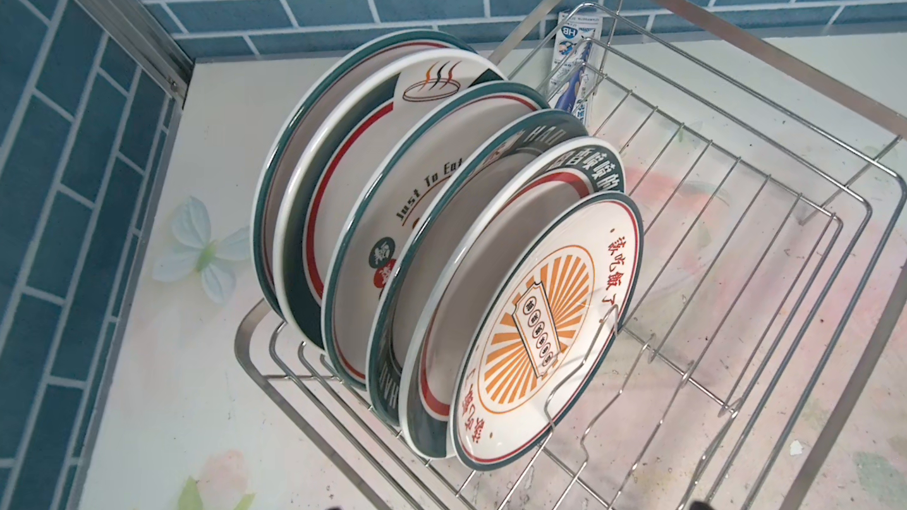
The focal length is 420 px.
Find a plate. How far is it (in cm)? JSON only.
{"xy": [538, 349], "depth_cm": 27.3}
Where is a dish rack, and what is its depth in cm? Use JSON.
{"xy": [791, 209], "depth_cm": 39.9}
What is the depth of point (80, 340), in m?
0.399
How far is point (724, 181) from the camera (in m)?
0.414
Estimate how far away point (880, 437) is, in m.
0.337
